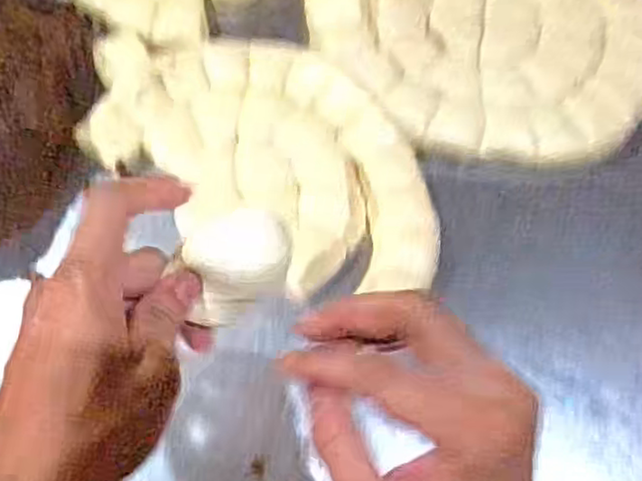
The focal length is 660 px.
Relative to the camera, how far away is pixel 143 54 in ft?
2.024

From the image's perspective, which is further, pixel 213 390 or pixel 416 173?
pixel 416 173

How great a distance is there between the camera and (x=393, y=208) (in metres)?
0.576

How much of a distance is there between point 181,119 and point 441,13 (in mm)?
272

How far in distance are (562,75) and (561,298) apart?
0.701ft

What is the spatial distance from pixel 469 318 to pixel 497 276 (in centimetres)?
4.4

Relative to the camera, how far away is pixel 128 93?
1.973ft

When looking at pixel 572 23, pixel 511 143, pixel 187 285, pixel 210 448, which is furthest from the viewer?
pixel 572 23

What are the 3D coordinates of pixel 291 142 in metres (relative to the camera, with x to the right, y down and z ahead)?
(-0.028, -0.084, 0.596)

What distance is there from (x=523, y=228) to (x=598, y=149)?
0.307 feet

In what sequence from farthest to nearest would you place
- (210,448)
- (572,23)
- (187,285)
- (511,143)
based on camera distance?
(572,23) > (511,143) > (210,448) > (187,285)

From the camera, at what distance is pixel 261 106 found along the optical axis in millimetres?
610

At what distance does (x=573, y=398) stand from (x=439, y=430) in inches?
14.65

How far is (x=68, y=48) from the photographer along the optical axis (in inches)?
23.93

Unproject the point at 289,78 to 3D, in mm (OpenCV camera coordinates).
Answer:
(-31, -145, 622)

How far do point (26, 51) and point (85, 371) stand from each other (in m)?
0.438

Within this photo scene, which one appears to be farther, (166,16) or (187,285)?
(166,16)

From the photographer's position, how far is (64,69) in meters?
0.594

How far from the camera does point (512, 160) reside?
61.6cm

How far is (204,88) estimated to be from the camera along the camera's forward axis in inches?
24.10

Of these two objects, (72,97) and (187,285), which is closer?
(187,285)

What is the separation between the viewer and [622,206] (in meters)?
0.578

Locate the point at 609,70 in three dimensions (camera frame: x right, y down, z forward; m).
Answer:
(0.262, -0.152, 0.657)
